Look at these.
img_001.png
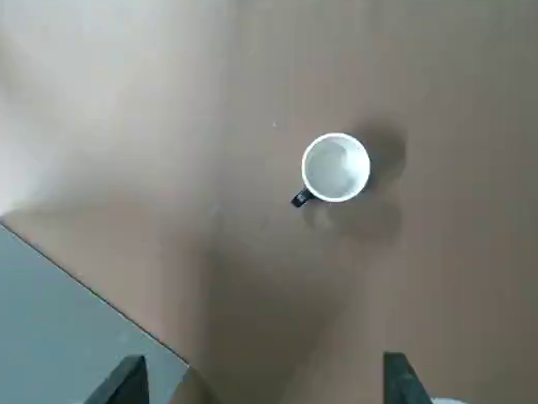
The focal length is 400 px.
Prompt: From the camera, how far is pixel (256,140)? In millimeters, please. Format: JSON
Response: {"estimate_mm": 643}

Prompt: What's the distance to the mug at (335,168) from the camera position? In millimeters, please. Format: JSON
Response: {"estimate_mm": 628}

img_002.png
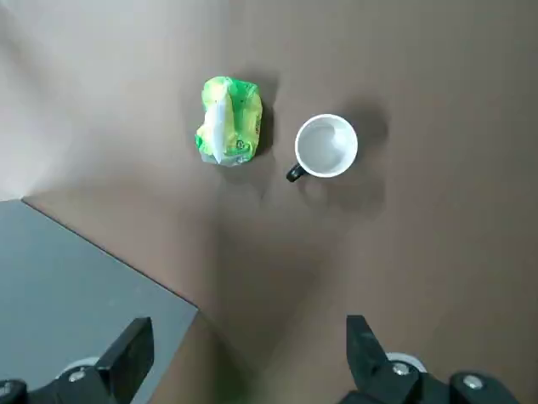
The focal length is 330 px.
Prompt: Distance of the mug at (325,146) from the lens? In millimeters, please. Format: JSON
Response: {"estimate_mm": 574}

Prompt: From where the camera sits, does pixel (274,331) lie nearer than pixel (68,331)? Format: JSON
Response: {"estimate": false}

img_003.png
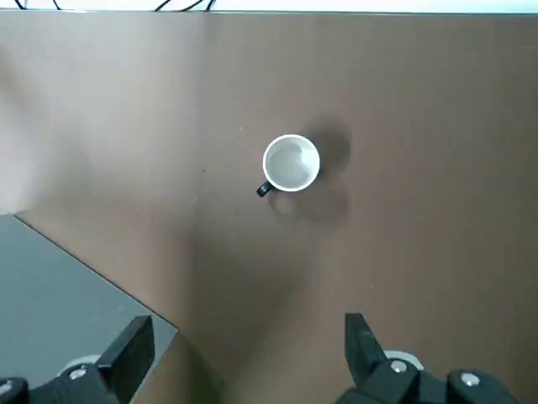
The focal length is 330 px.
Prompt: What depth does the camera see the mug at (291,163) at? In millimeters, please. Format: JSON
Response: {"estimate_mm": 618}

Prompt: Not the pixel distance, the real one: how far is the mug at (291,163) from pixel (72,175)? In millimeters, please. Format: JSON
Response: {"estimate_mm": 424}

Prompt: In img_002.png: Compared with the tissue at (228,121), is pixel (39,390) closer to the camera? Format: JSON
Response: {"estimate": true}

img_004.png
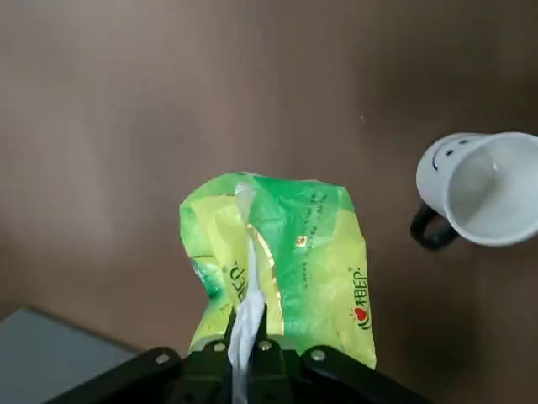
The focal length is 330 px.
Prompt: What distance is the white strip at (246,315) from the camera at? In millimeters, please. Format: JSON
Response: {"estimate_mm": 127}

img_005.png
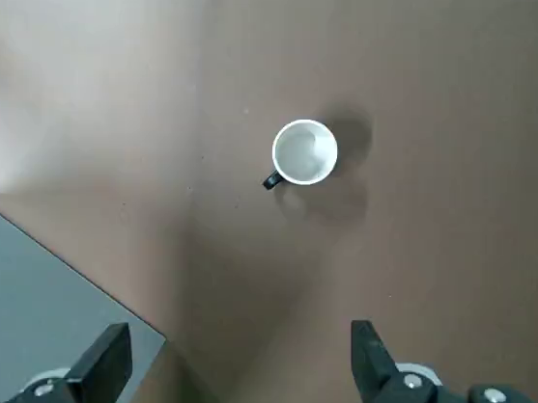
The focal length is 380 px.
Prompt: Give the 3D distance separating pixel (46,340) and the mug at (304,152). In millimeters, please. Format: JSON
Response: {"estimate_mm": 458}

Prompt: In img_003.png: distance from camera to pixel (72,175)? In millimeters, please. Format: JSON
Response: {"estimate_mm": 628}

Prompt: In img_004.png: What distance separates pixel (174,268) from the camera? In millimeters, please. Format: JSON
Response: {"estimate_mm": 408}

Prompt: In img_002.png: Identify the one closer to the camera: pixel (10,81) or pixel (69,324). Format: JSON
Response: {"estimate": "pixel (69,324)"}

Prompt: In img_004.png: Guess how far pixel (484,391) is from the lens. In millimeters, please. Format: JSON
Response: {"estimate_mm": 408}

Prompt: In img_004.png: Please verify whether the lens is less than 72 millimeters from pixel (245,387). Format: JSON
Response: {"estimate": false}

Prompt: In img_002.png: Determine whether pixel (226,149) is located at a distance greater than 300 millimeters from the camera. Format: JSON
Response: {"estimate": true}

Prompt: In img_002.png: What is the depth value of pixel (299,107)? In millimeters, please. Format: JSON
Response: {"estimate_mm": 575}

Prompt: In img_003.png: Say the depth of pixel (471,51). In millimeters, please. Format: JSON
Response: {"estimate_mm": 615}

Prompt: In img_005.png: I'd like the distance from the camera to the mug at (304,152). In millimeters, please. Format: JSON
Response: {"estimate_mm": 619}

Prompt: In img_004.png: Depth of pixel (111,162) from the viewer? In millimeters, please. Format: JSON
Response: {"estimate_mm": 383}

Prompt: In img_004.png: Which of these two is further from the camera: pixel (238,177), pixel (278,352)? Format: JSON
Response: {"estimate": "pixel (238,177)"}

